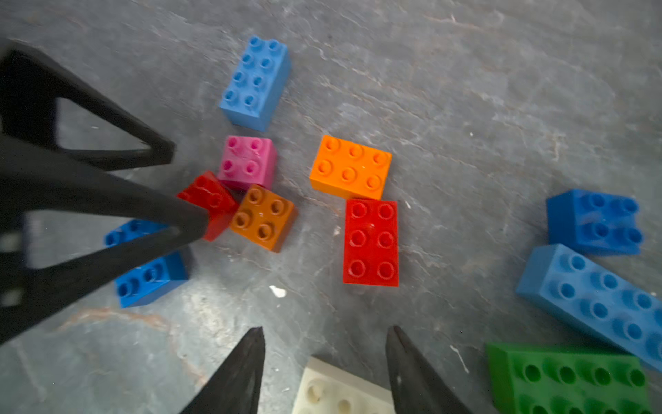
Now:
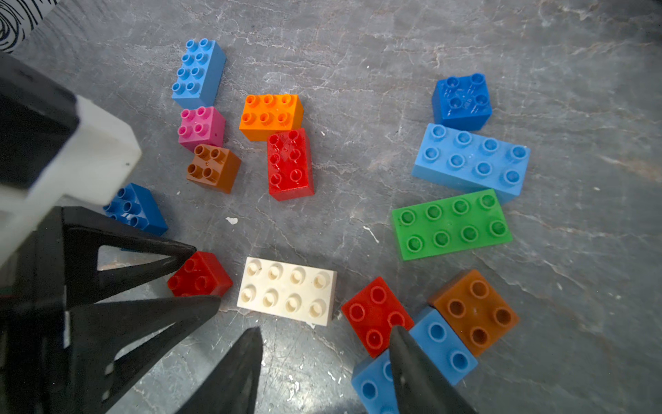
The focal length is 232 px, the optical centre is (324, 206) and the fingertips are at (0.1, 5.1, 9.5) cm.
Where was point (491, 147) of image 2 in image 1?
[644, 305]
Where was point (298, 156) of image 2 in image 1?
[389, 243]
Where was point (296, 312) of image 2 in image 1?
out of view
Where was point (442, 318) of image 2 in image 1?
out of view
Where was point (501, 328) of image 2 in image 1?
out of view
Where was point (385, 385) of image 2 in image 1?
out of view
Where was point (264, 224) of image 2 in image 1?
[321, 308]
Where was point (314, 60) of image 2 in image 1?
[404, 105]
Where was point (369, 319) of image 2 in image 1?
out of view
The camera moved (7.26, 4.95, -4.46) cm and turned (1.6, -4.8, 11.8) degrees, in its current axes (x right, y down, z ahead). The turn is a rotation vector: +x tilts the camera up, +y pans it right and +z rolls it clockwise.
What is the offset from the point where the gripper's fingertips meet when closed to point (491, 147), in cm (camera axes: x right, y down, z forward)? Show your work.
Match in image 1: (644, 305)
Lens distortion: small
Without the rotation = (644, 305) rotated by (-1.6, 4.8, -11.8) degrees = (729, 247)
Shift in x = 729 - 491 = 238 px
Pixels from centre = 729 - 324 = 405 px
Depth = (focal length * move right - pixels from centre * move ahead) / shift = (232 * 7.26 - 405 * (-4.46)) / 238 = (1684.32 - (-1806.3)) / 238 = 3490.62 / 238 = 14.7 cm
Right of the camera ≈ 10.6 cm
Down from the camera ≈ -3.5 cm
From the fingertips = (right, down, depth) - fingertips = (10.6, -3.5, 14.7) - (0.1, 5.1, 9.5) = (10.5, -8.6, 5.2) cm
Between the fingers? no
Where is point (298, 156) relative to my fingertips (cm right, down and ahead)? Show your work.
Match in image 1: (389, 243)
Lens distortion: small
Without the rotation = (389, 243) rotated by (-1.6, 4.8, -11.8) degrees = (418, 234)
Shift in x = 418 - 298 = 120 px
Pixels from centre = 418 - 324 = 94 px
Depth = (focal length * move right - pixels from centre * move ahead) / shift = (232 * 7.26 - 94 * (-4.46)) / 120 = (1684.32 - (-419.24)) / 120 = 2103.56 / 120 = 17.5 cm
Right of the camera ≈ -2.0 cm
Down from the camera ≈ -3.5 cm
From the fingertips = (right, down, depth) - fingertips = (-2.0, -3.5, 17.5) - (0.1, 5.1, 9.5) = (-2.1, -8.6, 8.0) cm
Between the fingers? no
